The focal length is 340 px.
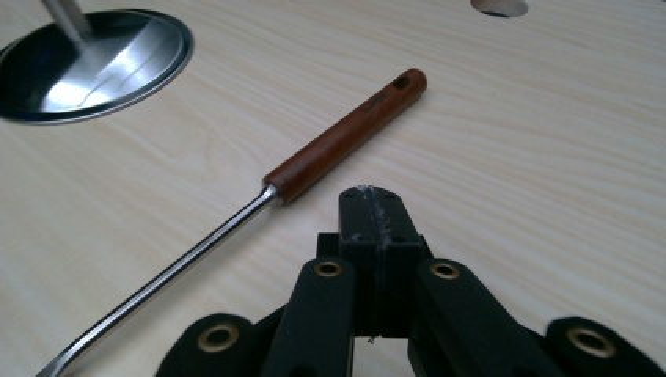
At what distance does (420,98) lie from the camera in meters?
0.227

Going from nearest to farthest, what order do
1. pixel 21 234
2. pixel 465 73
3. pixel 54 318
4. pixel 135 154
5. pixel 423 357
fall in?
1. pixel 423 357
2. pixel 54 318
3. pixel 21 234
4. pixel 135 154
5. pixel 465 73

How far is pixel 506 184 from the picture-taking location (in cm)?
18.2

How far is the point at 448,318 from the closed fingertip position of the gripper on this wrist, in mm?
59

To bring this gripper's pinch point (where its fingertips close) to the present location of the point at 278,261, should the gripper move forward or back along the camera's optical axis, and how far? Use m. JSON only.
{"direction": "forward", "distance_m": 0.046}

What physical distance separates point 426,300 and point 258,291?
0.103m

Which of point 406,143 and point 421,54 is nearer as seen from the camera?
point 406,143

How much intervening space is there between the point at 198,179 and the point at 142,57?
131 mm

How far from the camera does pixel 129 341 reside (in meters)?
0.139

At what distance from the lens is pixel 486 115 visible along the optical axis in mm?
216

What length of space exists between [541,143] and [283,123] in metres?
0.155

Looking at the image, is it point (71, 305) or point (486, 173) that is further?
point (486, 173)

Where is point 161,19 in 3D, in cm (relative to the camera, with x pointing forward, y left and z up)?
(28.1, 14.2, 14.0)

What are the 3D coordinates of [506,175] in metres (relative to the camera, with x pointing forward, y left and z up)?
(0.186, -0.095, 0.007)

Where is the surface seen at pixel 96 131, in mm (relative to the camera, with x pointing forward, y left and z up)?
(214, 149, 36)

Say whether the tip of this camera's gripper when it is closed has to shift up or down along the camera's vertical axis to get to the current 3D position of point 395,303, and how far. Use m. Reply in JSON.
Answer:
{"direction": "down", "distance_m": 0.019}

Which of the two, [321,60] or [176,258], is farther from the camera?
[321,60]

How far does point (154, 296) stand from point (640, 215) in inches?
9.10

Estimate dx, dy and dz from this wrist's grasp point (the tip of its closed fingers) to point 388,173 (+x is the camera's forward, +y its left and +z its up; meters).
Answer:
(0.076, -0.022, 0.015)

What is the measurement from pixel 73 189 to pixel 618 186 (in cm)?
29.3

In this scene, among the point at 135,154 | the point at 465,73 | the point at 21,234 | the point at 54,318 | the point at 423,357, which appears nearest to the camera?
the point at 423,357

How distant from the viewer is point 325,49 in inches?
10.41

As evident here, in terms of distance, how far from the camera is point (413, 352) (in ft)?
0.231

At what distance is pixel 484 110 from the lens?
0.218 meters

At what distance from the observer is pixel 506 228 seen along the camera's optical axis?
16.6 cm

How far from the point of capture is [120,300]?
0.149m

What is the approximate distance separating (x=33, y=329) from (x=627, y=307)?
24.9 cm
